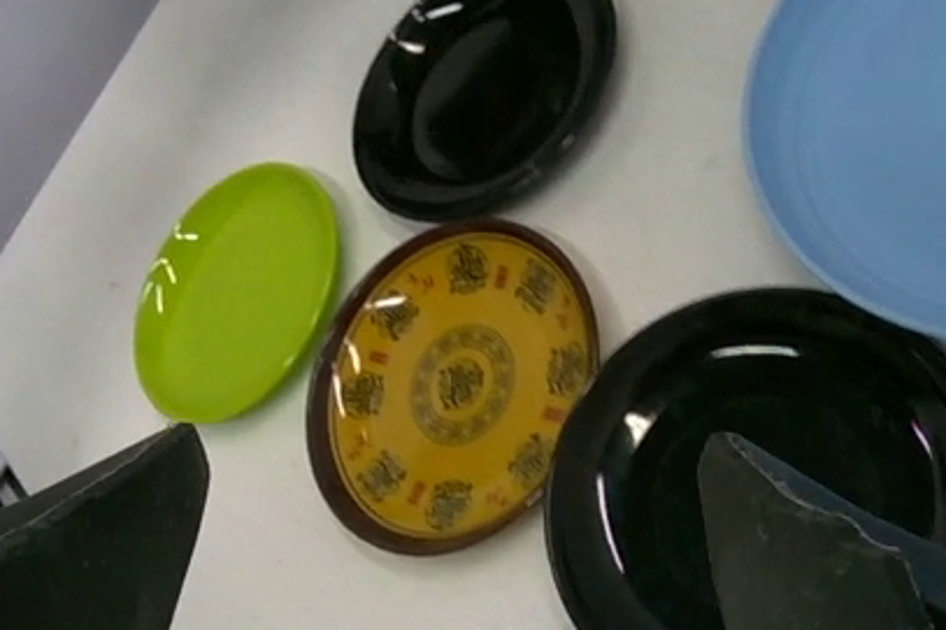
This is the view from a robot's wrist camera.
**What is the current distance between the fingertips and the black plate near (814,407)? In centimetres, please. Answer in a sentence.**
The distance separating the black plate near (814,407) from the fingertips is 20.4 centimetres.

